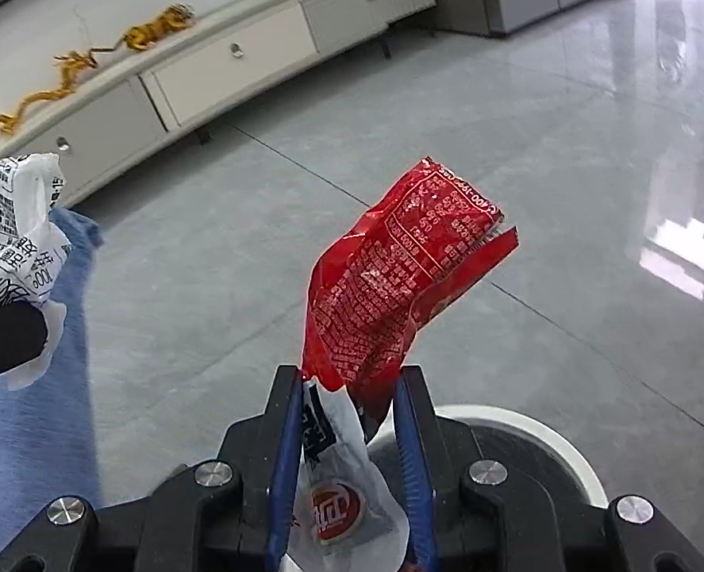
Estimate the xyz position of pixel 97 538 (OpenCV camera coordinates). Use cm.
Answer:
(-4.2, 4.3, 6.6)

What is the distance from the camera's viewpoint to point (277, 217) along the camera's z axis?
1171 millimetres

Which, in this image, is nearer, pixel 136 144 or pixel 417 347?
pixel 417 347

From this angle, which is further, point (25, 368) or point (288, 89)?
point (288, 89)

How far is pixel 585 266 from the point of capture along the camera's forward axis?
80.3 centimetres

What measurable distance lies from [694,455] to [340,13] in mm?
1692

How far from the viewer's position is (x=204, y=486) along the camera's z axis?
0.244 feet

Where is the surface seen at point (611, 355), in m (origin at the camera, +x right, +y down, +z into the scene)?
(0.396, 0.111, 0.666)

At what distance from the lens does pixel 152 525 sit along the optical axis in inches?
2.56

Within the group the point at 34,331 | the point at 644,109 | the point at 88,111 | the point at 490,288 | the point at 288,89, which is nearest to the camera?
the point at 34,331

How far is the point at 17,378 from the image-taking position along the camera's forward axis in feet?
0.437

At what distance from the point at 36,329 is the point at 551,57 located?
1.751 metres

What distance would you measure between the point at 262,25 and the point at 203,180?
56.5 centimetres

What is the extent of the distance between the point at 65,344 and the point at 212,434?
0.482 meters

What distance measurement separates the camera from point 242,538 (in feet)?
0.226

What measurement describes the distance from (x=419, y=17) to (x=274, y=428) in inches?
86.29

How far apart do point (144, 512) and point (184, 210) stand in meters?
1.367

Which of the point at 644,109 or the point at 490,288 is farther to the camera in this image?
the point at 644,109

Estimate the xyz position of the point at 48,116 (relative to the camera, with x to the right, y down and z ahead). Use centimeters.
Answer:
(-92.8, -50.6, 121.4)

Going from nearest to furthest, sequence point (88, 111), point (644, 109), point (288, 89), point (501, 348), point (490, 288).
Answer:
point (501, 348) < point (490, 288) < point (644, 109) < point (88, 111) < point (288, 89)

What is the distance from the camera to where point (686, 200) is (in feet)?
2.739

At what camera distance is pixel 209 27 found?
135.9 cm

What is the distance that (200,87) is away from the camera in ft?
4.741
